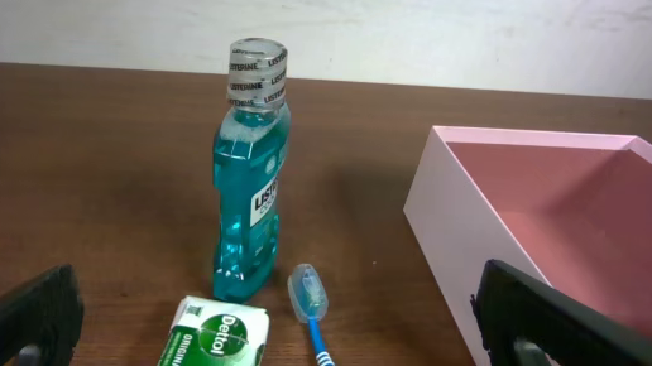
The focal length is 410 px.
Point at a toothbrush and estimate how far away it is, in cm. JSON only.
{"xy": [305, 288], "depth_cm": 27.6}
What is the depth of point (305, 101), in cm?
56.8
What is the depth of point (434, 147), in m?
0.340
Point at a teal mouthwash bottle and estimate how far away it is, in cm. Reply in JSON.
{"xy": [254, 128], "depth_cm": 22.4}
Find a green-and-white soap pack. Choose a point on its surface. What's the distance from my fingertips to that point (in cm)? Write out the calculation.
Where the fingertips would meet: at (279, 284), depth ≈ 9.5 cm
Green-and-white soap pack: at (219, 333), depth ≈ 22.9 cm
Forward = object depth - fingertip depth = 22.9 - 9.5 = 13.4 cm
Right of the fingertips ≈ -3.5 cm
Down from the fingertips ≈ 7.5 cm
Total distance = √(forward² + right² + down²) = √(13.4² + (-3.5)² + 7.5²) = 15.7 cm
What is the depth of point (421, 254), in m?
0.341
